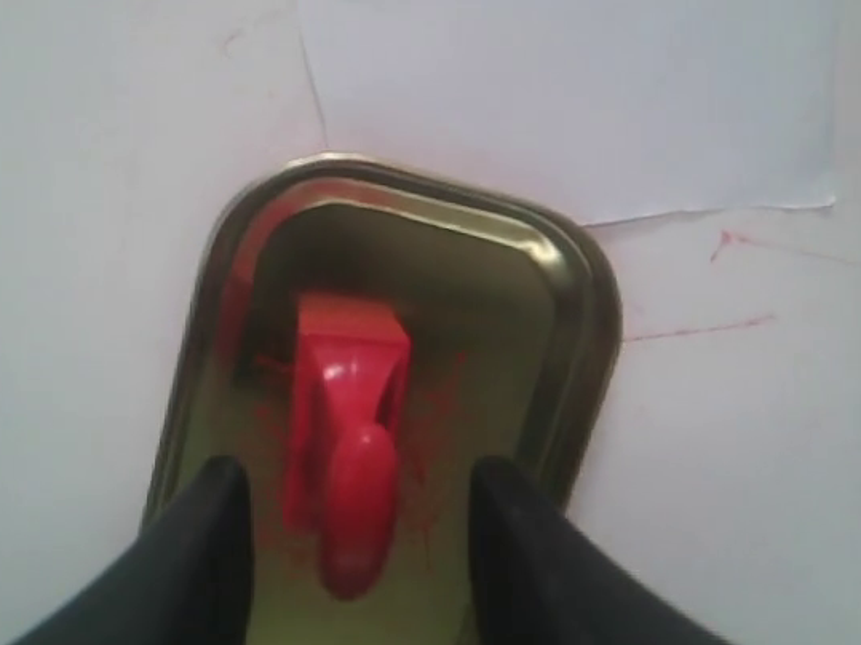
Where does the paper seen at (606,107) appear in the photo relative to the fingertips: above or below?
above
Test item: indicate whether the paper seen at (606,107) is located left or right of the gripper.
right
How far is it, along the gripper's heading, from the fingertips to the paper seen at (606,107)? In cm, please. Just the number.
6.8
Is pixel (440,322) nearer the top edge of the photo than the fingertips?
yes
